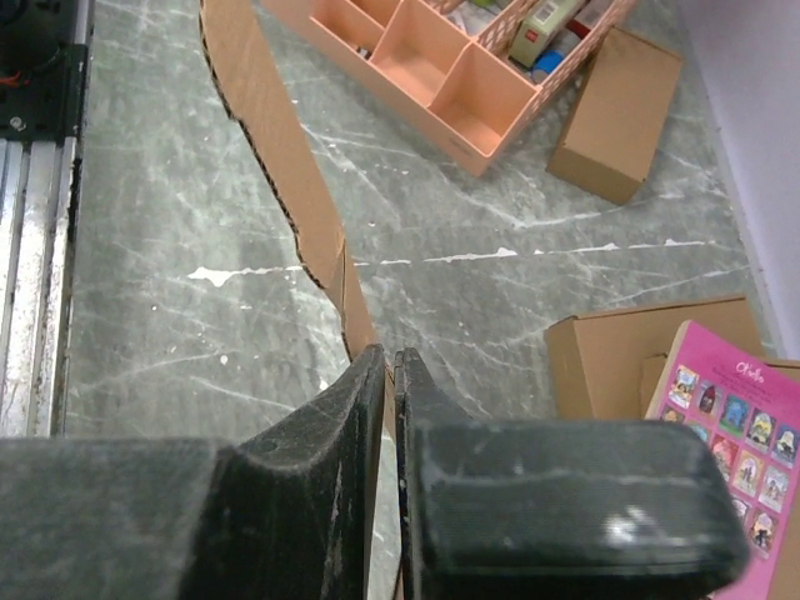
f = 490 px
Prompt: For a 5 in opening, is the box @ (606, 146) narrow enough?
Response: Yes.

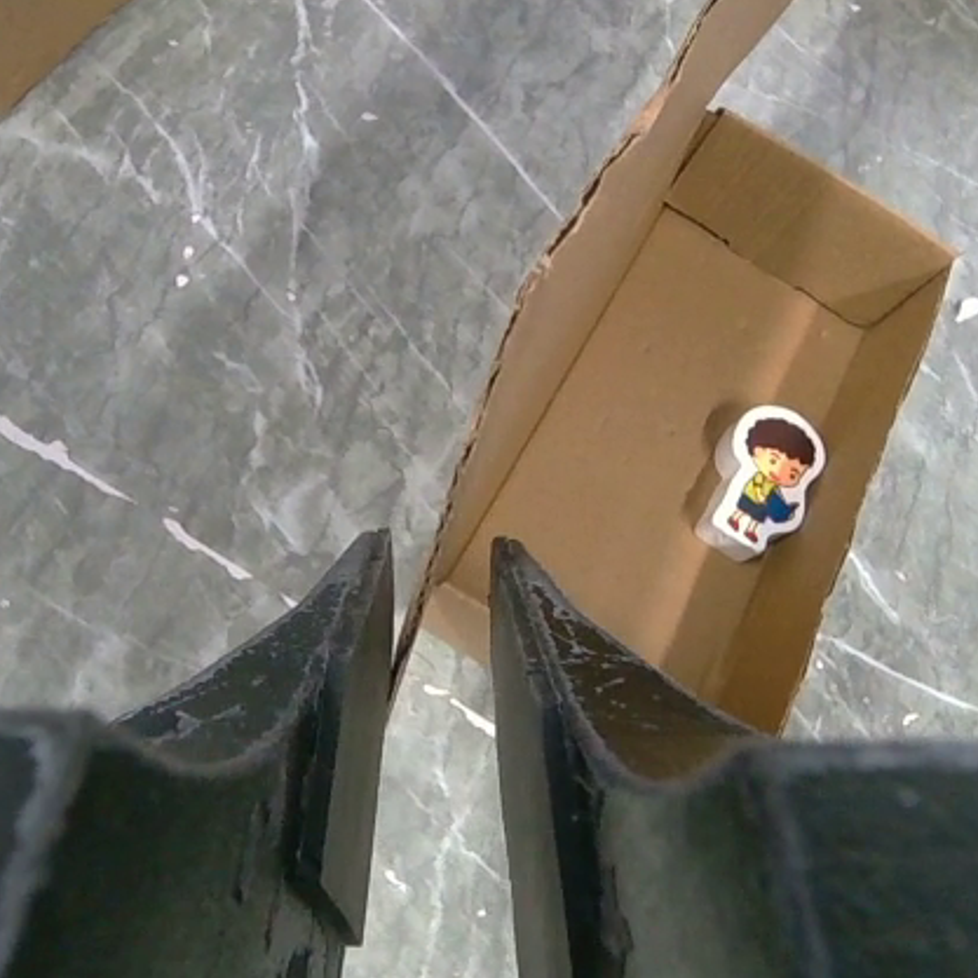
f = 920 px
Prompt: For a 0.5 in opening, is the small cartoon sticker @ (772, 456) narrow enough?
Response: No.

